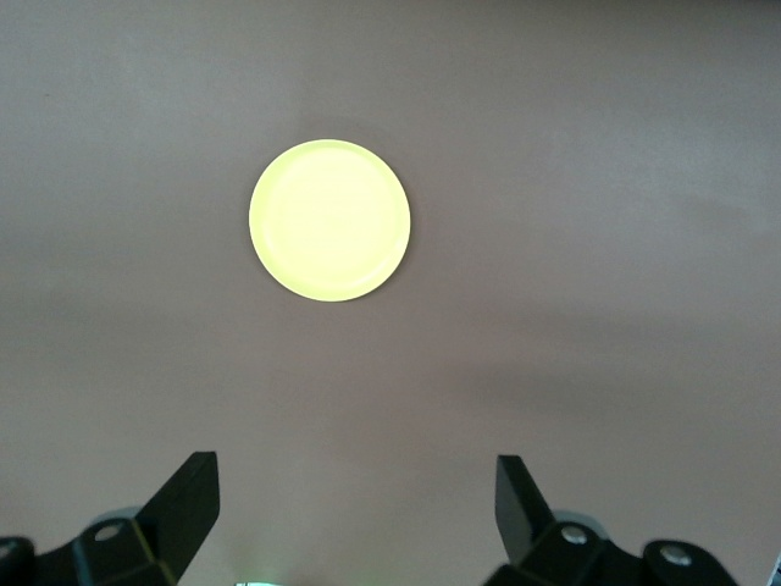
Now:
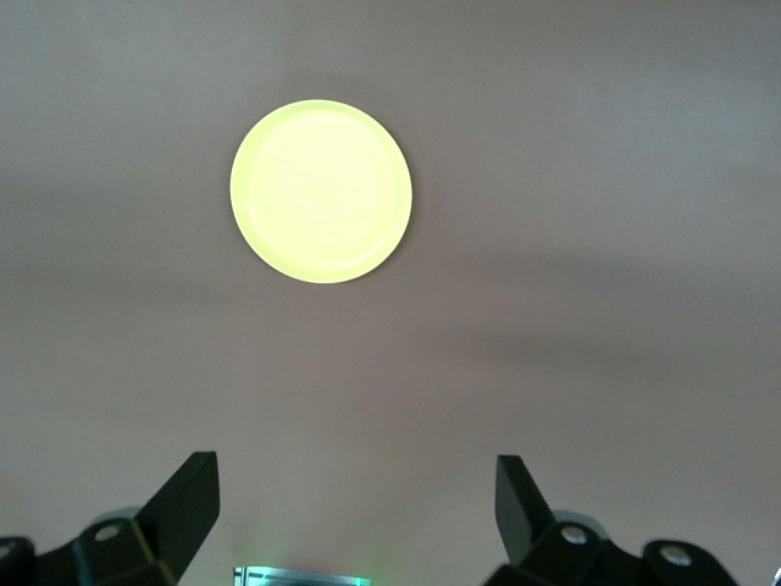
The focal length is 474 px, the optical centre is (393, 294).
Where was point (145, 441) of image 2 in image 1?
[157, 452]
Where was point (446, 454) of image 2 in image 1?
[441, 466]
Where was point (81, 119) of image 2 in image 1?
[120, 154]
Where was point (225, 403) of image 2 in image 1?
[234, 415]
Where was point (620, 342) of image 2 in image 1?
[601, 358]
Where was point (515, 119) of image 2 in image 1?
[500, 157]
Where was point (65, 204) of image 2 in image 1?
[99, 228]
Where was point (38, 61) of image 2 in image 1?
[88, 105]
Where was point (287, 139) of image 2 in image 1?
[300, 173]
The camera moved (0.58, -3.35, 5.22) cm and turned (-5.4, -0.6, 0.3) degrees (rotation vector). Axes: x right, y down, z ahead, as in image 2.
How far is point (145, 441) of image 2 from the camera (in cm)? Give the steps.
In image 1: (157, 452)
Lens distortion: small
With the camera's turn undone = (157, 452) rotated by (5.4, 0.6, -0.3) degrees = (170, 404)
Disparity in y = 404 - 441 = -37 px
Pixels from centre = 404 - 294 = 110 px
Depth = (focal length · move down - pixels from centre · move ahead) / disparity = (474 · (-3.35) - 110 · 5.22) / (-37) = (-1587.9 - 574.2) / (-37) = -2162.1 / (-37) = 58.4 cm
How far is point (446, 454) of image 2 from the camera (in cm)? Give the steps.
In image 1: (441, 466)
Lens distortion: small
With the camera's turn undone = (441, 466) rotated by (5.4, 0.6, -0.3) degrees = (445, 417)
Disparity in y = 417 - 454 = -37 px
Pixels from centre = 417 - 294 = 123 px
Depth = (focal length · move down - pixels from centre · move ahead) / disparity = (474 · (-3.35) - 123 · 5.22) / (-37) = (-1587.9 - 642.06) / (-37) = -2229.96 / (-37) = 60.3 cm
